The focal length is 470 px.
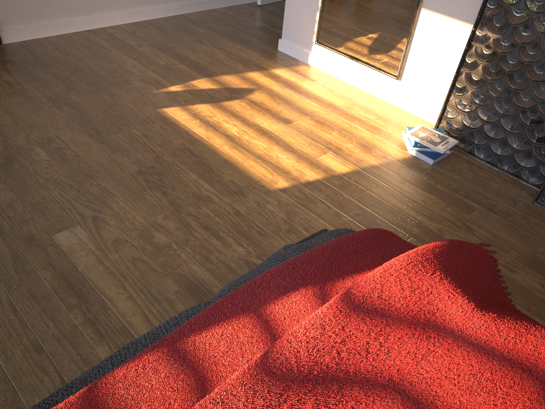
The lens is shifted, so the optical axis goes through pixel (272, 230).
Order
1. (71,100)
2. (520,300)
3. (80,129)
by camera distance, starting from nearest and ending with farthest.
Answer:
(520,300) → (80,129) → (71,100)

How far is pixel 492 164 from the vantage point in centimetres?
247

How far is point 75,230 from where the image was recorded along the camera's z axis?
181 centimetres

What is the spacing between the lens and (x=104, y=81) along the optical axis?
9.19 ft

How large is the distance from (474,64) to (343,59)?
96cm

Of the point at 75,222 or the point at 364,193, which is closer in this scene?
the point at 75,222

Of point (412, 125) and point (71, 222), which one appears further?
point (412, 125)

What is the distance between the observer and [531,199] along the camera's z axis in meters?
2.27

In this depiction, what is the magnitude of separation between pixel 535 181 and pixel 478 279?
1.56 metres

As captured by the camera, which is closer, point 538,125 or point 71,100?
point 538,125

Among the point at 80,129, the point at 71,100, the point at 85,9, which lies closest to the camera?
the point at 80,129

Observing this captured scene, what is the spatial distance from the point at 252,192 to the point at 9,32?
2.18 metres

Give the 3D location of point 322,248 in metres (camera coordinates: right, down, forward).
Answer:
(0.12, 0.04, 1.12)

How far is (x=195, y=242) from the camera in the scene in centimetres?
183

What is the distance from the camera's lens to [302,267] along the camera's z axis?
3.40ft

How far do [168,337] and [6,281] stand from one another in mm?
999

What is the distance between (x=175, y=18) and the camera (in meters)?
3.77

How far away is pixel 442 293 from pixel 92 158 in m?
1.79

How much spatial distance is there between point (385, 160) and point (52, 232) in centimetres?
159

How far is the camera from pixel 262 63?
323cm

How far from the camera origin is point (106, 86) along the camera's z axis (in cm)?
276

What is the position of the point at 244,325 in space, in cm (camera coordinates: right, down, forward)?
(-5, 18, 90)

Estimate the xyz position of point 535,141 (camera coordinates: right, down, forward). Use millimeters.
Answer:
(1272, -431, 2282)
